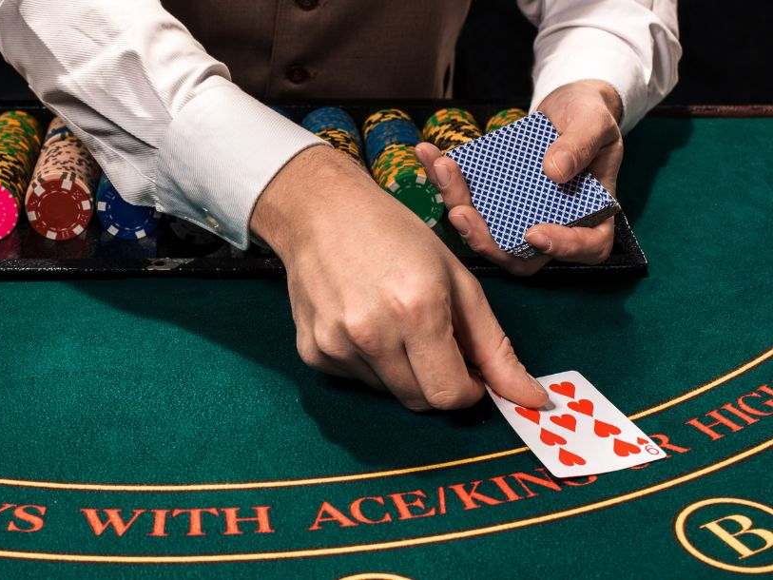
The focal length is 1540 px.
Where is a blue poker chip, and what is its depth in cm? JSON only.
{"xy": [123, 214], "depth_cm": 91.3}
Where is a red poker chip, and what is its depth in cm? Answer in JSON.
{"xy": [58, 207], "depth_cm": 91.3}
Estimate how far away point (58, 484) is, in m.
0.750
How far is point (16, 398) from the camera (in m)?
0.796
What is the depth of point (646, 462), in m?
0.763
